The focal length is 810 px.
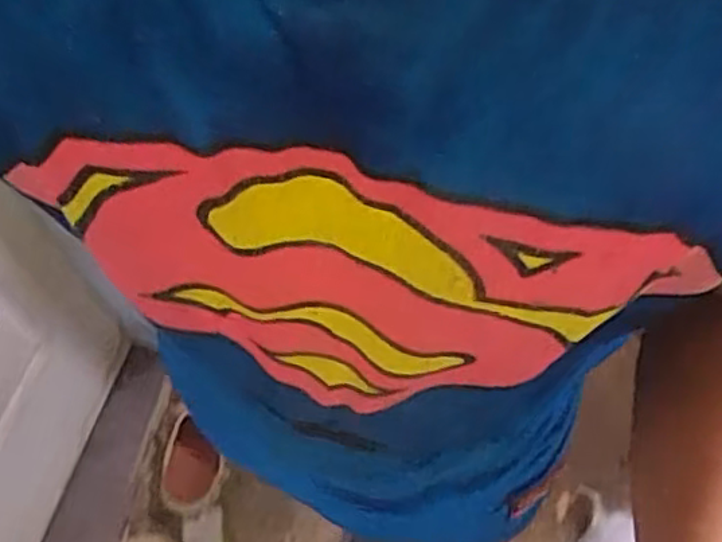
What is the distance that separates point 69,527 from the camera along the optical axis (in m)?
1.329

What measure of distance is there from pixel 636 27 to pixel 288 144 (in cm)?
11.5

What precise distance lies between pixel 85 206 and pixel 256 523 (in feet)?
3.812

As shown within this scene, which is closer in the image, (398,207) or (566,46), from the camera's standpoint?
(566,46)

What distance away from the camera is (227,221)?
12.62 inches

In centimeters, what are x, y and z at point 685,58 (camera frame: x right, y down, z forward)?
(9.2, -6.0, 23.5)

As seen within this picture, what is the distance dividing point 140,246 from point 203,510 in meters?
1.149

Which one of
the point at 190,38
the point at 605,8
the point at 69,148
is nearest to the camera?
the point at 605,8

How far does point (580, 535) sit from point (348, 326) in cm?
108.9

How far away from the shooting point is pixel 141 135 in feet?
0.928

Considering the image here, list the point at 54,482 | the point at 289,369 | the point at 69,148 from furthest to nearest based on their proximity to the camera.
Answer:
the point at 54,482 → the point at 289,369 → the point at 69,148

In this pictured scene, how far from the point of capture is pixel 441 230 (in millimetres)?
298

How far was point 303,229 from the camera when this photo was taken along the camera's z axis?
319 mm

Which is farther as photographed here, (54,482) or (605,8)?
(54,482)

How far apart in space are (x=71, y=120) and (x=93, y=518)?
4.024 feet

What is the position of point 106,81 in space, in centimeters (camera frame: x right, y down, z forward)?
(-8.3, -6.2, 26.4)

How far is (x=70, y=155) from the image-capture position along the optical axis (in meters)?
0.293

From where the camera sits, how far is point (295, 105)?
0.865ft

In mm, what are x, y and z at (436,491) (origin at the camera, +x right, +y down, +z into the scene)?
(56, 165, 609)

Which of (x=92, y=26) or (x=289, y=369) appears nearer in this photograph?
(x=92, y=26)

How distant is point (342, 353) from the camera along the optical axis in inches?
15.94

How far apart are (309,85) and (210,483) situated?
1.252m

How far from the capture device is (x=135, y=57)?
0.255m
